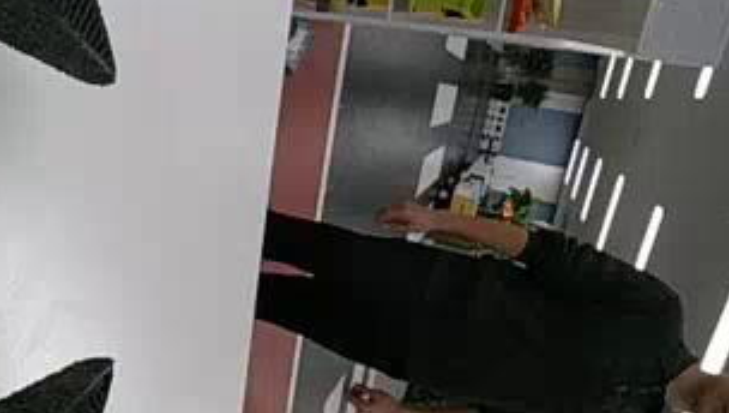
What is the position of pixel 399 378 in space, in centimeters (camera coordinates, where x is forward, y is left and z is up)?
(126.9, -8.3, -42.0)

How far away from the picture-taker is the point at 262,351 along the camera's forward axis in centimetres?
284.9

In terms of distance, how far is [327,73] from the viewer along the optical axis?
2812 millimetres

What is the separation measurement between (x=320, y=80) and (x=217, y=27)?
244.8 cm

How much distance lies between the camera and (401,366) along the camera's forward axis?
4.080 ft

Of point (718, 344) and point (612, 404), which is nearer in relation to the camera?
point (612, 404)

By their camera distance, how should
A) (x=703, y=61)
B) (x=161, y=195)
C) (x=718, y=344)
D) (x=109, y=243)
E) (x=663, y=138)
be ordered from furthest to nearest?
(x=663, y=138) → (x=718, y=344) → (x=703, y=61) → (x=161, y=195) → (x=109, y=243)

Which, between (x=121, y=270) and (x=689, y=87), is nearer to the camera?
(x=121, y=270)

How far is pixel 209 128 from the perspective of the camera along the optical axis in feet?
1.236

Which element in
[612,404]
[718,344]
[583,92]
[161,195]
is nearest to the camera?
[161,195]

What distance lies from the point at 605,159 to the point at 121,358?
7.316 meters

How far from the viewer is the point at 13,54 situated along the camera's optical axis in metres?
0.215

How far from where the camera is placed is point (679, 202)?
5.094m

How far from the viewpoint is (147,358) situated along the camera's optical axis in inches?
14.31

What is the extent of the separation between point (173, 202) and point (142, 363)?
11.9 centimetres

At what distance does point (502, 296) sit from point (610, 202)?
645.8 cm

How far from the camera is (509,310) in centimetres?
117.8

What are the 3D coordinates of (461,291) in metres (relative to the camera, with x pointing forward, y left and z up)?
(1.212, -0.221, -0.197)

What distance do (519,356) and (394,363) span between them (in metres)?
0.287

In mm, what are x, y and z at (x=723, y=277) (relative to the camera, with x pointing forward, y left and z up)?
(4019, -2644, -528)

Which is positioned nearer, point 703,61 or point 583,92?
point 703,61

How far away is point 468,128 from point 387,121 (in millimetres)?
3014

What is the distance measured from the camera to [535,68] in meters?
6.707
